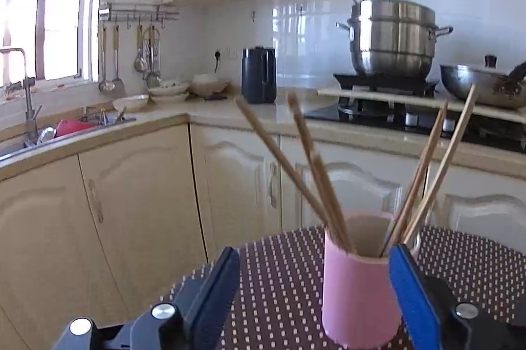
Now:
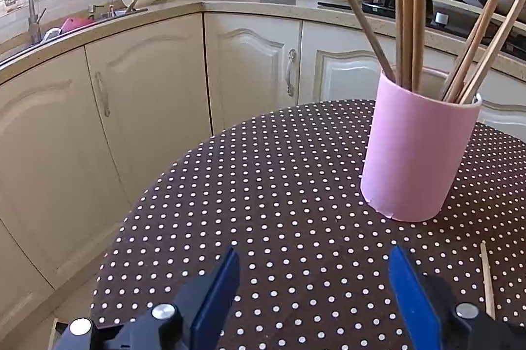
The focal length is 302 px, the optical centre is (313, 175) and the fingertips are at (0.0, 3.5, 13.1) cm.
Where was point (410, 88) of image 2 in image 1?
[348, 250]
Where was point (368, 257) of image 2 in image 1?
out of view
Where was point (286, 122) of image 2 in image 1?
[259, 255]
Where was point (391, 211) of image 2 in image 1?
[346, 342]
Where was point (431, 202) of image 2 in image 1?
[383, 331]
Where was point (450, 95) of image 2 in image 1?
[392, 241]
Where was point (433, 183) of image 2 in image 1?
[380, 318]
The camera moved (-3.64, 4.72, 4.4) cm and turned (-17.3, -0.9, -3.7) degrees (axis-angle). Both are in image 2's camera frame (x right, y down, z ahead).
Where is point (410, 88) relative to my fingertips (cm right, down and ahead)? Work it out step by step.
Same point in image 1: (348, 250)
Lens distortion: too large to triangulate
Depth by eye: about 18.5 cm
Right of the camera: about 6.4 cm
Down from the camera: about -5.7 cm
From the fingertips = (right, down, depth) - fingertips = (6.4, -5.7, 18.5) - (0.0, 3.5, 13.1) = (6.4, -9.2, 5.4) cm
Between the fingers? no
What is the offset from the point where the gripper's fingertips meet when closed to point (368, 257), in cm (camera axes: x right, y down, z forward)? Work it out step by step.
Same point in image 1: out of view, so can't triangulate
Depth by eye: about 21.3 cm
Right of the camera: about 4.1 cm
Down from the camera: about 6.1 cm
From the fingertips = (right, down, depth) - fingertips = (4.1, 6.1, 21.3) - (0.0, 3.5, 13.1) = (4.1, 2.6, 8.2) cm
Between the fingers? no
